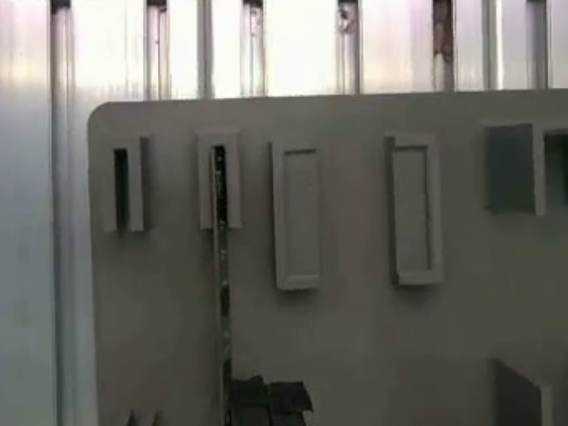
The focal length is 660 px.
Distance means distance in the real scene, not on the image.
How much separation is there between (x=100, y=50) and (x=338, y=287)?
137 mm

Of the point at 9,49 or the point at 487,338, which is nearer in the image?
the point at 9,49

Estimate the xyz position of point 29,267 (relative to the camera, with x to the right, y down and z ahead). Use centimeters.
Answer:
(-10.5, 2.2, 26.6)

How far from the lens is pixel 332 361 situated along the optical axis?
0.904 ft

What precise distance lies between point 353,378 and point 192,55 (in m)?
0.147

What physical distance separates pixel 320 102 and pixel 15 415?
18.0 centimetres

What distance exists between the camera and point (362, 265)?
0.273m

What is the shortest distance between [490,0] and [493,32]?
1.4 centimetres

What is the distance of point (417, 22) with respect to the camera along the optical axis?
0.904 ft

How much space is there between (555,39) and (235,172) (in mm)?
150

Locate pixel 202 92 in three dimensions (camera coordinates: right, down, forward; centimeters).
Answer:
(-3.4, -5.0, 26.8)

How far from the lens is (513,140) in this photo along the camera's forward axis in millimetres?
251

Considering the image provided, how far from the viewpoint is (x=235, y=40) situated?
0.880 ft

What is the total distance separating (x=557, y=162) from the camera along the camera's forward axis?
0.280m

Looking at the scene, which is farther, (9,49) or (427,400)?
(427,400)

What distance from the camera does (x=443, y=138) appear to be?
0.895 ft

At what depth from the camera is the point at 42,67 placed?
0.853 feet

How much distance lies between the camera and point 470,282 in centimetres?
27.9

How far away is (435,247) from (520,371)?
5.5 cm

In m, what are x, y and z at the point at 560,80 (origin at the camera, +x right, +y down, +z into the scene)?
(0.116, -0.056, 0.284)
